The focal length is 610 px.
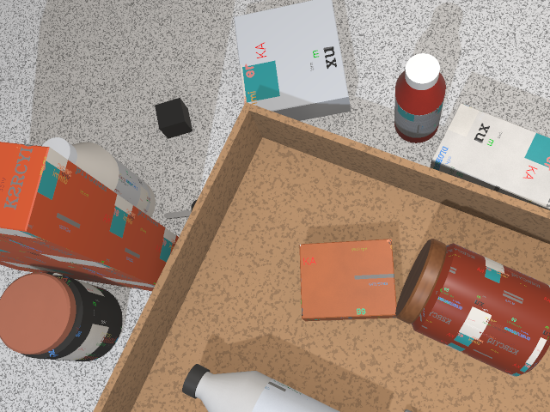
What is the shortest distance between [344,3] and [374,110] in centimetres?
14.2

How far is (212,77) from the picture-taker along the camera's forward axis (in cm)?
72.0

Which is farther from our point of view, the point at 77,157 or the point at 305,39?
the point at 305,39

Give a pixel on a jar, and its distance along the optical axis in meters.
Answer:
(479, 307), 0.505 meters

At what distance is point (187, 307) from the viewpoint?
0.65 metres

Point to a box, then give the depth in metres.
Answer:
(29, 212), 0.378 metres

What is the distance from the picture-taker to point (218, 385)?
0.56m

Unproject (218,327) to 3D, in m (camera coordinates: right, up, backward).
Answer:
(-0.058, -0.126, -0.634)

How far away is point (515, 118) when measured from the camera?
643mm

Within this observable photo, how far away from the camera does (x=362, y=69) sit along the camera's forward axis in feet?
2.26

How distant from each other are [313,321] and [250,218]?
129 millimetres

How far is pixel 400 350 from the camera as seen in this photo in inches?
23.49

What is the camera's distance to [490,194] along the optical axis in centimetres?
55.1

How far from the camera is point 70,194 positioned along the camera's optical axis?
1.377 ft

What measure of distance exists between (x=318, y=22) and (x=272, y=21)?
0.168ft

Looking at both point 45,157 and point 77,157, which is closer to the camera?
point 45,157

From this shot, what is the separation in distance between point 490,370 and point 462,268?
5.04 inches

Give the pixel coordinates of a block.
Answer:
(174,118)

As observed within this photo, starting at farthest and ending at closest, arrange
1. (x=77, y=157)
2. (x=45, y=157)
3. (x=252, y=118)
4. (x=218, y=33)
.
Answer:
1. (x=218, y=33)
2. (x=252, y=118)
3. (x=77, y=157)
4. (x=45, y=157)

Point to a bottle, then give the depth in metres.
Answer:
(418, 99), 0.565 metres

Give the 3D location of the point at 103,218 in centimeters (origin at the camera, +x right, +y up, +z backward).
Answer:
(-13.2, -1.0, -47.0)
